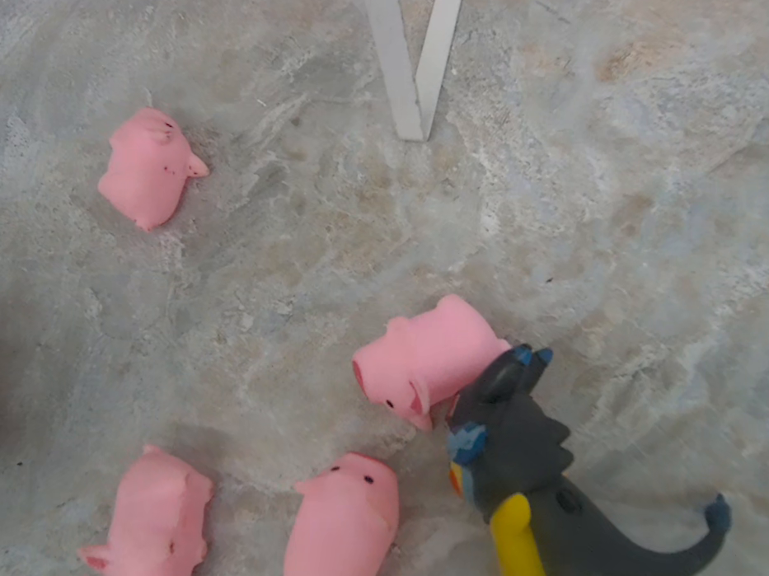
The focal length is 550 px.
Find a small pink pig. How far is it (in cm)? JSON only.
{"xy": [154, 550], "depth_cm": 17.1}
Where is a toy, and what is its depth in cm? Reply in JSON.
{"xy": [346, 522], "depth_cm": 16.3}
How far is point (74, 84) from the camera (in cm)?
29.0
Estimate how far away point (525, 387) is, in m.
0.160
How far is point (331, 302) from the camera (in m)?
0.218
